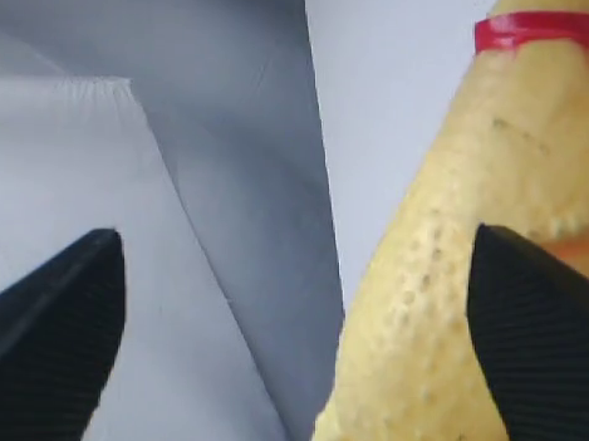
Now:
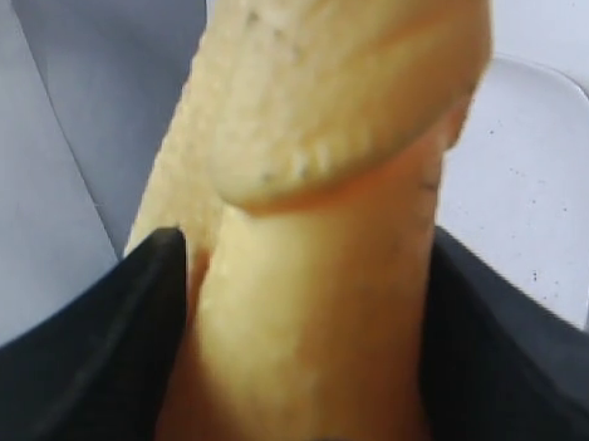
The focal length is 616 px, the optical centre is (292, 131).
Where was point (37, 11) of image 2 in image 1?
[168, 127]
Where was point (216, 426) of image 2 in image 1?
out of view
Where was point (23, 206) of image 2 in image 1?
[164, 307]
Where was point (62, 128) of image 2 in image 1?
[194, 231]
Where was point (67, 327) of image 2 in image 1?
on the gripper
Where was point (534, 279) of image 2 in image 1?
out of view
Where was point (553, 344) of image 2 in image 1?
on the gripper
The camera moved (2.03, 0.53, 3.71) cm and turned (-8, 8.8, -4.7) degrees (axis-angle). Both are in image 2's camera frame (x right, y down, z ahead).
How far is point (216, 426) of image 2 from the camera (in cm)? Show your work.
Match in image 1: out of view, so can't triangulate
Depth ≈ 9.0 cm
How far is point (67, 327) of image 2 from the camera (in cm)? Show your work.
Match in image 1: it moves with the camera, so can't triangulate
Depth ≈ 7.9 cm
